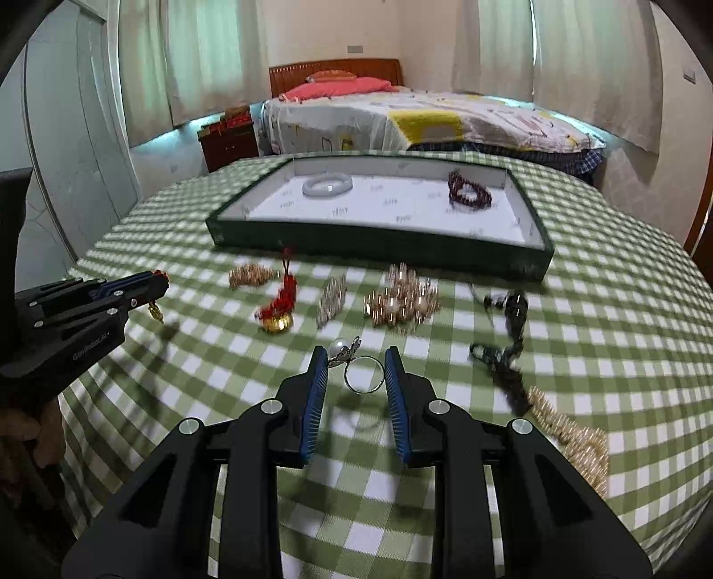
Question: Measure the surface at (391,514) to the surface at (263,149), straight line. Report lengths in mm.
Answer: Approximately 2715 millimetres.

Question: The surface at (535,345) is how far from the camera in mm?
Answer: Estimated at 154 millimetres.

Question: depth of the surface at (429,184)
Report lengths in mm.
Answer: Looks like 351 millimetres.

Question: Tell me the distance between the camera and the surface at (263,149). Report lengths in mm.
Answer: The camera is 2244 millimetres from the surface at (263,149).

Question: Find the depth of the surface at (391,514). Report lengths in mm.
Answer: Somewhere near 93 millimetres.

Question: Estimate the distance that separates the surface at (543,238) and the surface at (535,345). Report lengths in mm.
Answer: Just about 97 millimetres.

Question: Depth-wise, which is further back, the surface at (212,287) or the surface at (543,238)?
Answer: The surface at (212,287) is further away.

